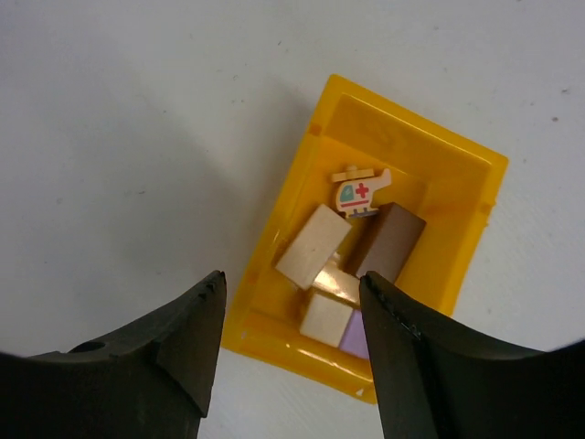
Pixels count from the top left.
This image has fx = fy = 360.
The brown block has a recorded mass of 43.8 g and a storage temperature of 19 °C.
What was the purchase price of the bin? The purchase price of the bin cannot be determined from the photo.
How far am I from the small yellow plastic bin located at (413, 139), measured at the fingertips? approximately 0.130 m
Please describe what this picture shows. The picture shows a yellow bin holding a toy helicopter and several blocks on a pale surface, with two dark gripper fingers in the foreground.
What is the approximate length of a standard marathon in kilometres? About 42.2 kilometres
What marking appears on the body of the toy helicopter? The body of the toy helicopter bears a red cross.
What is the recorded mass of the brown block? 43.8 g
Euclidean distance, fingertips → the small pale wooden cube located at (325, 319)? approximately 0.103 m
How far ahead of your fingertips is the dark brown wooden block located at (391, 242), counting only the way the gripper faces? approximately 0.074 m
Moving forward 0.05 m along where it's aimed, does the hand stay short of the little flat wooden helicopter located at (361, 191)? yes
